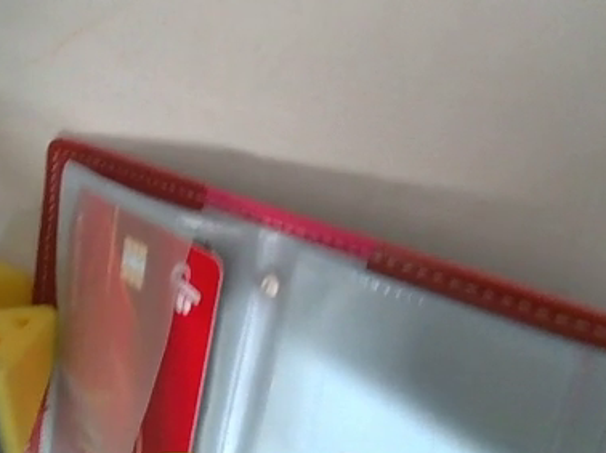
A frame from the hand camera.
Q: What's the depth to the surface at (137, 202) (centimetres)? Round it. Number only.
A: 15
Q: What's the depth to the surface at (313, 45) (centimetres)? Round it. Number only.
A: 14
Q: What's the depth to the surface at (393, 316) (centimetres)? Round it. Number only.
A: 13
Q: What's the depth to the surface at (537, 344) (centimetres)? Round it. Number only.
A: 12
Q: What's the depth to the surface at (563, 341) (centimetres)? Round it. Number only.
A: 12
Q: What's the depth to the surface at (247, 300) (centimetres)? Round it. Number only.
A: 14
